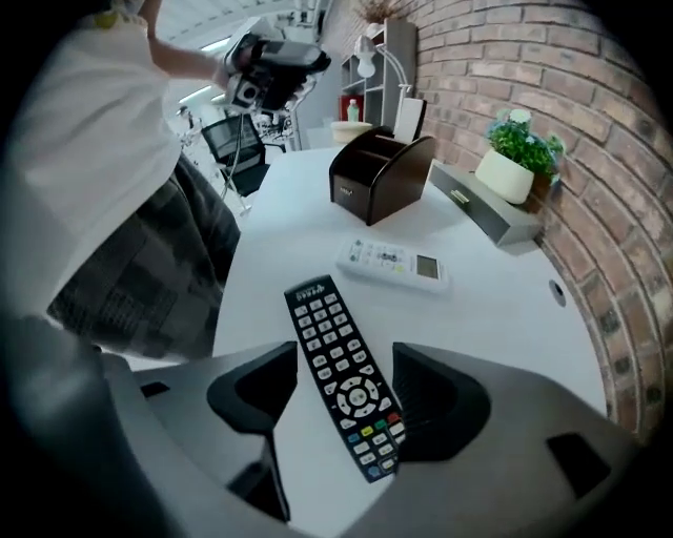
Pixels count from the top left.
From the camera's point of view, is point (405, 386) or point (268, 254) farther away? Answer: point (268, 254)
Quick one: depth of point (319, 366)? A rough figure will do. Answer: ~12 centimeters
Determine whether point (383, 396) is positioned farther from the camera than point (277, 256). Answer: no
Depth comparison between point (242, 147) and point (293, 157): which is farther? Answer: point (242, 147)
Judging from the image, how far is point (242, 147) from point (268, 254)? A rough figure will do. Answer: ~160 centimeters
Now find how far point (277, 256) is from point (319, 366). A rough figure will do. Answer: ~15 centimeters
